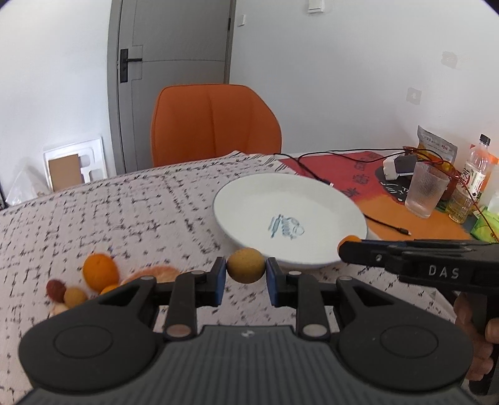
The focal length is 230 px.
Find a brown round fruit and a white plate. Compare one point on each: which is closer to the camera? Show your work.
Brown round fruit: pixel (245, 263), depth: about 13.1 cm
White plate: pixel (297, 220), depth: about 33.2 cm
Compare the depths: 13.1 < 33.2
Closer to the camera: brown round fruit
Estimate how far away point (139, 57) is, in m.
1.154
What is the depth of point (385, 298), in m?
0.073
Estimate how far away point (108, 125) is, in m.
1.290
